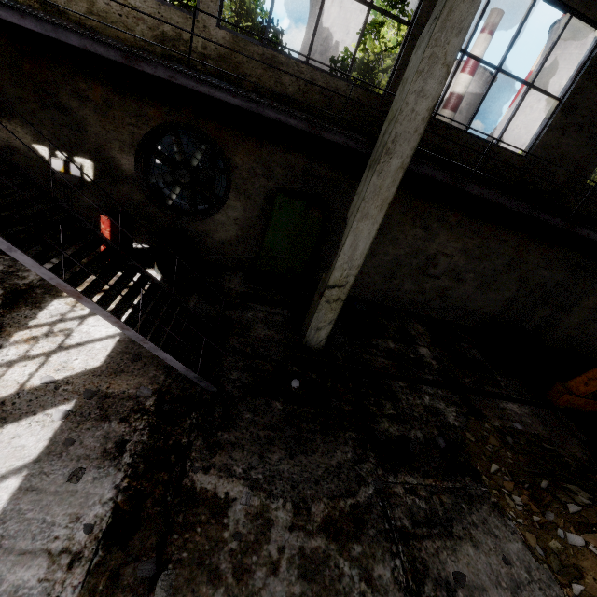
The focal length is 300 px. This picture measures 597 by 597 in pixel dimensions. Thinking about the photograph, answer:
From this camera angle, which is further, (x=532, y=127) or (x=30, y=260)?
(x=532, y=127)

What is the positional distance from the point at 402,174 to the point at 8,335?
640 centimetres

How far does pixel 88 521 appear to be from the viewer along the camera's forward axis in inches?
116

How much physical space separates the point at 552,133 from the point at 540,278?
432 centimetres

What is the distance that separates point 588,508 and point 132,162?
1060 centimetres

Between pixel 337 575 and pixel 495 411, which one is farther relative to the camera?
pixel 495 411

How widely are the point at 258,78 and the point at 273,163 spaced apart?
167 cm

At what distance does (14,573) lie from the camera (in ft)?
8.29

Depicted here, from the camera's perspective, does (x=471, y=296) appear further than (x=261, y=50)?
Yes

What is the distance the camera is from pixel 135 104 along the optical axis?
20.9ft

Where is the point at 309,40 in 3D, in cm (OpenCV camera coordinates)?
(228, -5473, 6334)

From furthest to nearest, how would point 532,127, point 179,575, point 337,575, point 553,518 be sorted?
point 532,127 → point 553,518 → point 337,575 → point 179,575

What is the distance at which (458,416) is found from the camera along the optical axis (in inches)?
238

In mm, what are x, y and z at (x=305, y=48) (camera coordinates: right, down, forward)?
(1497, -53396, 63875)

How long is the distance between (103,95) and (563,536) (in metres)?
11.2

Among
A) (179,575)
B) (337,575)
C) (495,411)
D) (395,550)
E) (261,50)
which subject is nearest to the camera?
(179,575)

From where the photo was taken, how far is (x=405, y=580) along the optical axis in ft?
11.1

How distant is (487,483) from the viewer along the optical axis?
4875 mm

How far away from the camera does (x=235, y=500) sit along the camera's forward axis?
352cm

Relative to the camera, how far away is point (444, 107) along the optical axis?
73500 millimetres

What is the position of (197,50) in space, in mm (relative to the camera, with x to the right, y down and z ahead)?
(-2037, -4985, 6008)

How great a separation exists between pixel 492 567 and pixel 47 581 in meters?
4.88

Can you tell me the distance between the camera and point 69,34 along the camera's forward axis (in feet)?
13.1
